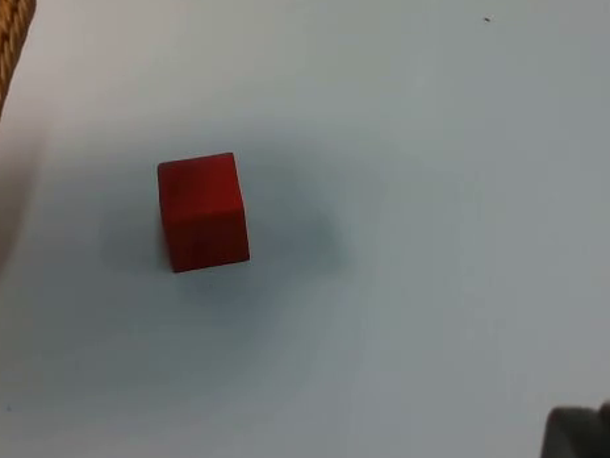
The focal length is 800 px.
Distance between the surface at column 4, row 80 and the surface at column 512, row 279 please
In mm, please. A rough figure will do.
approx 318 mm
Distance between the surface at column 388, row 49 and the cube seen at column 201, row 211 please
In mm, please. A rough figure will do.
approx 265 mm
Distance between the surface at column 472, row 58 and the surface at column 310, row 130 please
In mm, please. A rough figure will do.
approx 152 mm
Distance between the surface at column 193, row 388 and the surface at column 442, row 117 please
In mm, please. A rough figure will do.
approx 279 mm
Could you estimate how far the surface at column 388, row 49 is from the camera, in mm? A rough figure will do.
It's roughly 652 mm from the lens.
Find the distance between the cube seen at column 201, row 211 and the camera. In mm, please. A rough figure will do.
The camera is 461 mm from the cube seen at column 201, row 211.
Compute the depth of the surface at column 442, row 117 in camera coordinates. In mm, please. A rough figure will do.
Somewhere near 592 mm.
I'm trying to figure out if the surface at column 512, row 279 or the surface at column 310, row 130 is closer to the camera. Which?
The surface at column 512, row 279 is closer.
